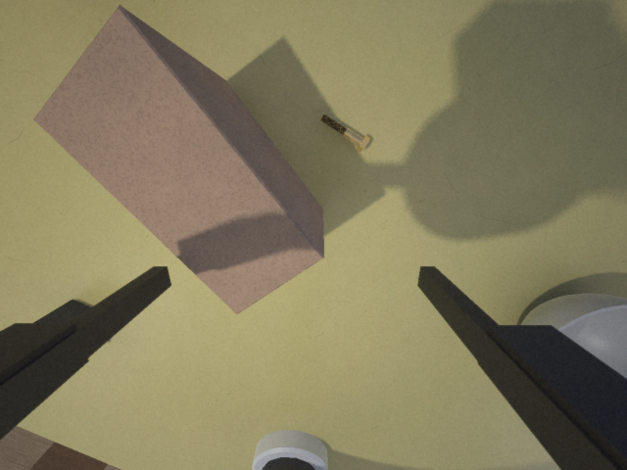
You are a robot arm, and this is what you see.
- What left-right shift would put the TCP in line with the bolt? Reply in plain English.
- The left-right offset of the bolt with respect to the end effector is 1.2 inches to the right.
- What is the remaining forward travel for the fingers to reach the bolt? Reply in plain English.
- Ignoring sideways offset, the bolt is ahead of the fingertips along the approach axis by 3.0 inches.
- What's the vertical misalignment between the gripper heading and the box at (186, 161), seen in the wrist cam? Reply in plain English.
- To line the gripper up with the box at (186, 161) in its own frame, it must move 1.8 inches up.
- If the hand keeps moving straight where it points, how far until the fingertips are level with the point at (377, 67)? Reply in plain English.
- The forward distance from the fingertips along the tool axis to the point at (377, 67) is 3.2 inches.
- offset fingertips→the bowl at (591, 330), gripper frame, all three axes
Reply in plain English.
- From the current fingertip position, the bowl is reached by moving 9.8 inches to the right, 3.7 inches down and 3.1 inches forward.
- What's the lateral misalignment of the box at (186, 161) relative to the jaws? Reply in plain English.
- In the left-right direction, the box at (186, 161) is displaced from the claw by 1.5 inches to the left.
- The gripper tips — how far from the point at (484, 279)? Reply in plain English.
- The Euclidean distance from the gripper fingertips to the point at (484, 279) is 7.1 inches.
